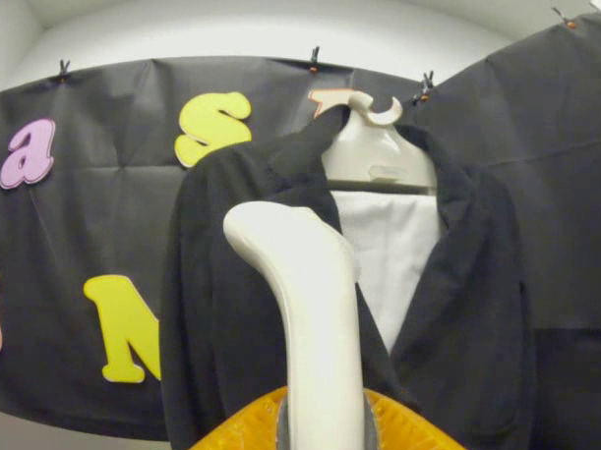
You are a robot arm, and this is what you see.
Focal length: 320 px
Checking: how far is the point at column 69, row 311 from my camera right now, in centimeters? Around 55.3 cm
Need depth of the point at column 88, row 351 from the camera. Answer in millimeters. Around 553 mm
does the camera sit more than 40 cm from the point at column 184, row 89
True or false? True
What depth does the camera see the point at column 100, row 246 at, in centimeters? Around 59.1 cm
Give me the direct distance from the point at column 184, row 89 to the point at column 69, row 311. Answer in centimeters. Around 65.2 cm
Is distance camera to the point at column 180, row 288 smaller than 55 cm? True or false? True
